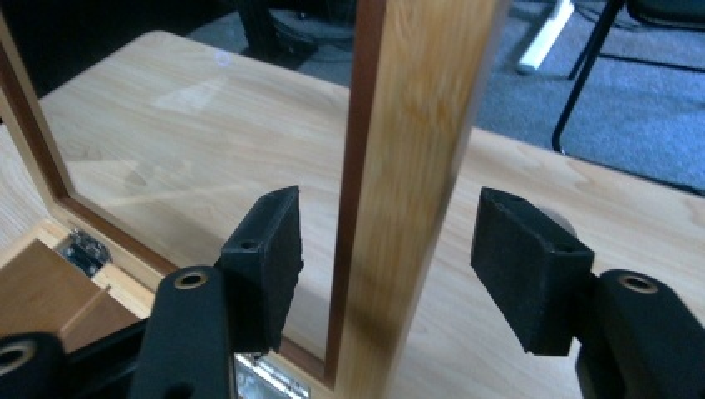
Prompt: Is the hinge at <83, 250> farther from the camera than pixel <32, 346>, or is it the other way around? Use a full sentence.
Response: Between the hinge at <83, 250> and pixel <32, 346>, the more distant from the lens is the hinge at <83, 250>.

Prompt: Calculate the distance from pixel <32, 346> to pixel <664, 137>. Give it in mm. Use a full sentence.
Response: The distance of pixel <32, 346> from pixel <664, 137> is about 1430 millimeters.

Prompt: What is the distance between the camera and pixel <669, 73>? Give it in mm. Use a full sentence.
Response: From the viewpoint of this photo, pixel <669, 73> is 1227 millimeters away.

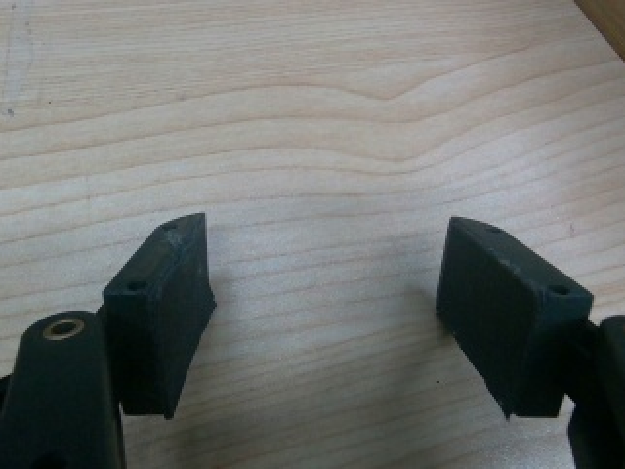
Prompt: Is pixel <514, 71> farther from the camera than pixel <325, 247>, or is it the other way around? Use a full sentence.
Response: Between pixel <514, 71> and pixel <325, 247>, the more distant from the lens is pixel <514, 71>.

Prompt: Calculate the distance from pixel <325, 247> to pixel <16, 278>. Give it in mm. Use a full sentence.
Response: The distance of pixel <325, 247> from pixel <16, 278> is about 82 millimeters.

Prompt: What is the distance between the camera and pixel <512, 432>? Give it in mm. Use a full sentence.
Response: From the viewpoint of this photo, pixel <512, 432> is 97 millimeters away.

